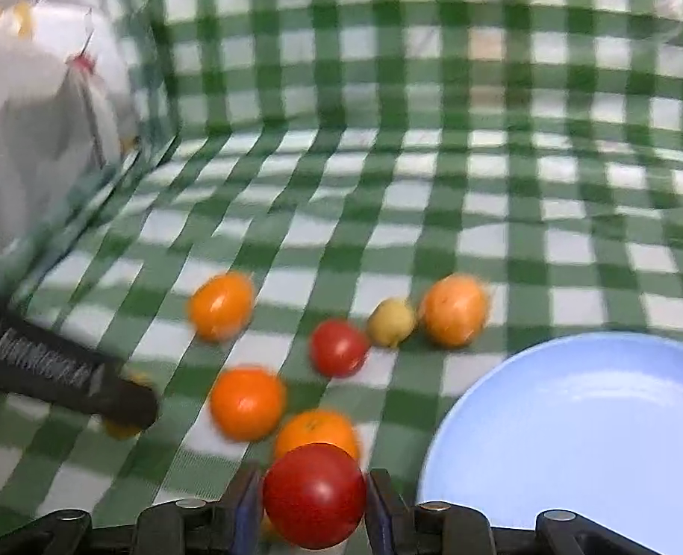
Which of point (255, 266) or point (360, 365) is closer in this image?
point (360, 365)

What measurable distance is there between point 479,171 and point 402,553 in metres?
0.409

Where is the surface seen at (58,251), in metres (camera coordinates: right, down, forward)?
(-0.233, -0.027, 0.422)

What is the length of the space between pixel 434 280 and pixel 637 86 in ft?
1.065

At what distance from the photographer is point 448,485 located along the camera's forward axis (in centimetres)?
21.6

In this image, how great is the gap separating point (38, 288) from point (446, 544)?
0.389 m

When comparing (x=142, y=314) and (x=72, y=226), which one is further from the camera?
(x=72, y=226)

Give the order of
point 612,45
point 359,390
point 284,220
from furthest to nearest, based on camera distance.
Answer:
1. point 612,45
2. point 284,220
3. point 359,390

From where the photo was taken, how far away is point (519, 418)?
24.6 cm

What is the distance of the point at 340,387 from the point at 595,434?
0.444 ft

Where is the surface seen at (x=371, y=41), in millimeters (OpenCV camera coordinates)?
(31, -235, 519)

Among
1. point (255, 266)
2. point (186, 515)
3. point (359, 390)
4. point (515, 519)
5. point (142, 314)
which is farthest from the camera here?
point (255, 266)

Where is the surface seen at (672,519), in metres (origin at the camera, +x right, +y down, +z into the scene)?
(0.149, 0.102, 0.199)

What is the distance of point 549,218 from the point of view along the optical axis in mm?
398

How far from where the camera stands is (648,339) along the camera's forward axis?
0.256 meters

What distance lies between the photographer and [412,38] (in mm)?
510

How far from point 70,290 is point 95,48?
0.288 m

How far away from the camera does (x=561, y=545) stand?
76 mm

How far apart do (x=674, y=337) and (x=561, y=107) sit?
0.298 metres

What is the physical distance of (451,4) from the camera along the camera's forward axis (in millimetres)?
486

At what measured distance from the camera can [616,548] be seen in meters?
0.074

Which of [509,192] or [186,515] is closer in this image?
[186,515]

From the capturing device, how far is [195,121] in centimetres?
58.5
